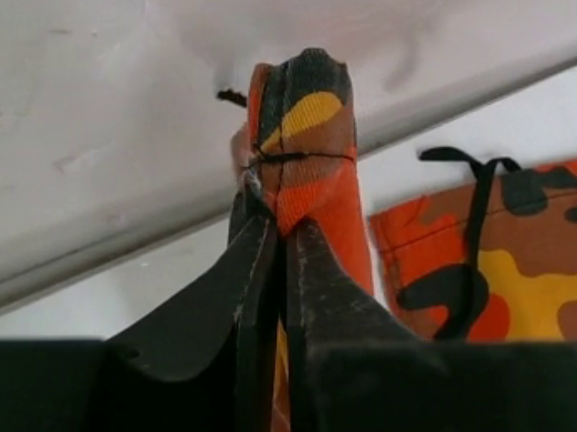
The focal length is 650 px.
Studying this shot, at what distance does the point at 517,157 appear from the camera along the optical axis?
1.387 feet

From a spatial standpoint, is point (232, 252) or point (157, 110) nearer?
point (232, 252)

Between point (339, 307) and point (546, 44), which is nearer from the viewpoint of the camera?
point (339, 307)

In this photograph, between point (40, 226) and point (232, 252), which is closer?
point (232, 252)

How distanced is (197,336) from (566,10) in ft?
1.045

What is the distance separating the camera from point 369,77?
1.032ft

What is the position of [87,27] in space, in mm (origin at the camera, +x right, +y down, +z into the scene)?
(-54, -51, 173)

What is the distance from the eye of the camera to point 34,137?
9.05 inches

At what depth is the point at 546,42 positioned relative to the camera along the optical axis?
37.8 centimetres

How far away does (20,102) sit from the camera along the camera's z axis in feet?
0.659

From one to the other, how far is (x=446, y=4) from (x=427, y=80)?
0.105m

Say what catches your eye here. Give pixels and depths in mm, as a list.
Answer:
- cloth [304, 150]: 139 mm

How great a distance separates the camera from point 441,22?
278 millimetres

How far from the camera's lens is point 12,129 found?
0.217 meters

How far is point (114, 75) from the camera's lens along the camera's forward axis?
0.681ft

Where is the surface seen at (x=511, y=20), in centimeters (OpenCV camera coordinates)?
(11.1, -9.7, 31.3)

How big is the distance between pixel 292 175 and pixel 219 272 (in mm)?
37

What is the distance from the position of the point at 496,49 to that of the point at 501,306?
0.521 ft
